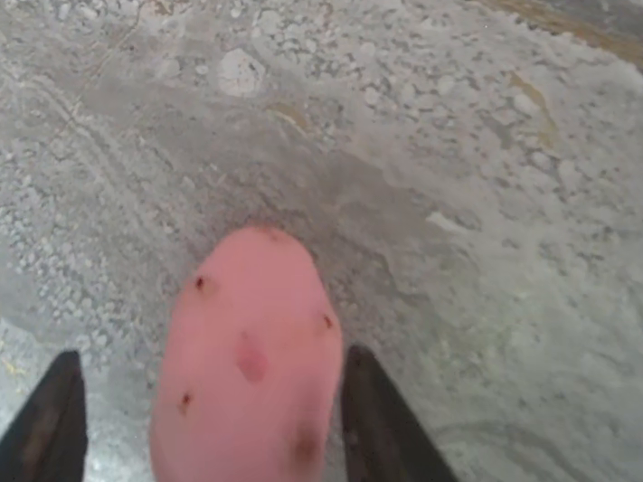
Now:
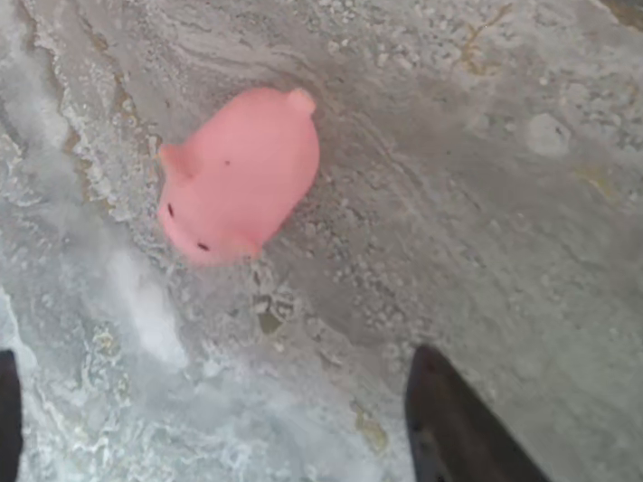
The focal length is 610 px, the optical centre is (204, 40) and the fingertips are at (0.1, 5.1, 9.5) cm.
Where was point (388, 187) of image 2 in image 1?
[73, 156]
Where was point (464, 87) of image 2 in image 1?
[152, 30]
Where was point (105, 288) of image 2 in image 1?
out of view
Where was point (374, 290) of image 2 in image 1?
[61, 276]
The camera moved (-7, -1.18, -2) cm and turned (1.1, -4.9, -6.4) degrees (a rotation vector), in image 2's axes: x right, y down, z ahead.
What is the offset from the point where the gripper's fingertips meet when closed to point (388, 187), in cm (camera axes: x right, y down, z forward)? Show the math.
Same point in image 1: (73, 156)
Lens distortion: small
Without the rotation = (73, 156) rotated by (-1.1, 4.9, 6.4) degrees = (114, 154)
Disparity in x = 114 - 388 = -274 px
Pixels from centre = 114 - 204 = -90 px
Depth = (focal length · move right - pixels from centre · move ahead) / disparity = (610 · (-7) - (-90) · (-2)) / (-274) = (-4270 - 180) / (-274) = -4450 / (-274) = 16.2 cm
Right of the camera ≈ 4.9 cm
Down from the camera ≈ 3.6 cm
From the fingertips = (right, down, depth) - fingertips = (4.9, 3.6, 16.2) - (0.1, 5.1, 9.5) = (4.8, -1.5, 6.7) cm
If I closed now, would that point be between the fingertips? no
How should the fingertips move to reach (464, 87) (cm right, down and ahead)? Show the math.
Same point in image 1: (152, 30)
Lens distortion: small
Without the rotation = (152, 30) rotated by (-1.1, 4.9, 6.4) degrees = (205, 39)
Disparity in x = 205 - 464 = -259 px
Pixels from centre = 205 - 204 = 1 px
Depth = (focal length · move right - pixels from centre · move ahead) / disparity = (610 · (-7) - 1 · (-2)) / (-259) = (-4270 - (-2)) / (-259) = -4268 / (-259) = 16.5 cm
Right of the camera = (x - centre x) · depth / focal length = (464 - 204) · 16.5 / 610 = 7.0 cm
Down from the camera = (y - centre y) · depth / focal length = (87 - 40) · 16.5 / 610 = 1.3 cm
From the fingertips = (right, down, depth) - fingertips = (7.0, 1.3, 16.5) - (0.1, 5.1, 9.5) = (6.9, -3.8, 7.0) cm
If I closed now, would that point be between the fingertips? no
